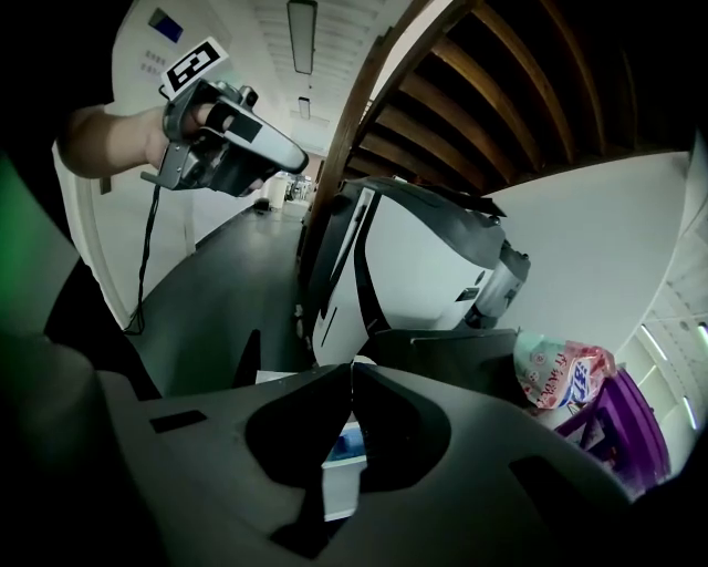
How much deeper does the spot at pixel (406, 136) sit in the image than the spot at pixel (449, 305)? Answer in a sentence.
Along the viewing axis, the spot at pixel (406, 136) lies beyond the spot at pixel (449, 305) by 452 millimeters.
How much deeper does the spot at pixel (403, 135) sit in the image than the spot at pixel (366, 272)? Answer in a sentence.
Along the viewing axis, the spot at pixel (403, 135) lies beyond the spot at pixel (366, 272) by 386 millimeters.
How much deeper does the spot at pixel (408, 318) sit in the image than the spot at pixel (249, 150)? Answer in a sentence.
Along the viewing axis, the spot at pixel (408, 318) lies beyond the spot at pixel (249, 150) by 339 millimeters.
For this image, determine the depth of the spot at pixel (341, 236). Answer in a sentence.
In this image, the depth of the spot at pixel (341, 236) is roughly 631 millimeters.
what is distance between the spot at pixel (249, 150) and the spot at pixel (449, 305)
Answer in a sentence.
From the spot at pixel (249, 150) to the spot at pixel (449, 305) it is 543 millimeters.
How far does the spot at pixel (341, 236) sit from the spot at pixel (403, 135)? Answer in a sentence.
From the spot at pixel (403, 135) to the spot at pixel (341, 236) it is 953 millimeters.
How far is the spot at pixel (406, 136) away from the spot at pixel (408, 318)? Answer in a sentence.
The actual distance between the spot at pixel (406, 136) and the spot at pixel (408, 318) is close to 1215 millimeters.
